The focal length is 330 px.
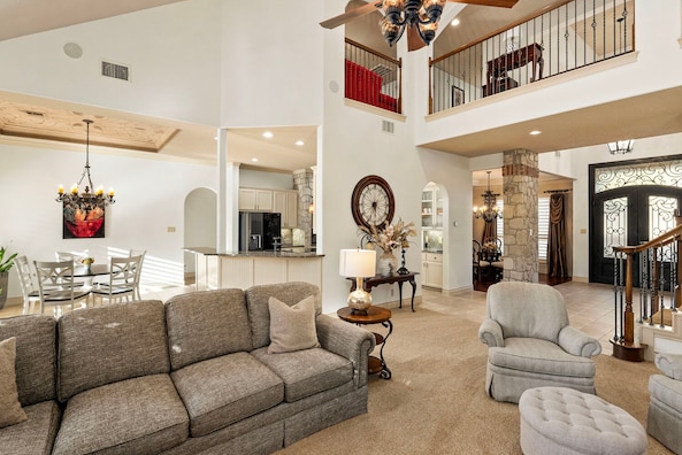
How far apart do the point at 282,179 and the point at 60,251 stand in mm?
4986

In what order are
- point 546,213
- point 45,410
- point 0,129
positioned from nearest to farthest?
point 45,410 < point 0,129 < point 546,213

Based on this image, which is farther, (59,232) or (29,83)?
(59,232)

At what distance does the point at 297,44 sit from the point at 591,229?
26.3 ft

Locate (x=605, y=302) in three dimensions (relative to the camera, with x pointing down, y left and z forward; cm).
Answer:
(138, -486, 617)

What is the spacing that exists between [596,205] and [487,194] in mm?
2459

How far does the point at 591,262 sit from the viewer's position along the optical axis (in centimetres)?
820

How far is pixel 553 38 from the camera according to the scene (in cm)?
723

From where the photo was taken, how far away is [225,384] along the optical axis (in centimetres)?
202

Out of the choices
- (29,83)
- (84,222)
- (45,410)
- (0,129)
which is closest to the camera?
(45,410)

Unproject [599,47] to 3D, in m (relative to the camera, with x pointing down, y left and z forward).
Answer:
(-3.97, -5.71, 7.34)

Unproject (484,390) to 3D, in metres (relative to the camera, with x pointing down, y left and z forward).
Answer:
(1.39, -1.23, 2.87)

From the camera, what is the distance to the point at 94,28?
12.8 ft

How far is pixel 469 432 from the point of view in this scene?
231 cm

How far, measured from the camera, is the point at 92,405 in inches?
69.9

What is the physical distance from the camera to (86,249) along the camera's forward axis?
6385mm

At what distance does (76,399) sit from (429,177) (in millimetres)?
5725

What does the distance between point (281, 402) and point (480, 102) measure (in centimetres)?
481

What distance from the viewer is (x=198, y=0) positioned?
15.5ft

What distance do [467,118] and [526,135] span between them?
994 mm

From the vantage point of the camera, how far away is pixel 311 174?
8620 millimetres

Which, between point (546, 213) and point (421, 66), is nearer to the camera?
point (421, 66)

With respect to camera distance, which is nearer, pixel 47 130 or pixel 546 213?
pixel 47 130
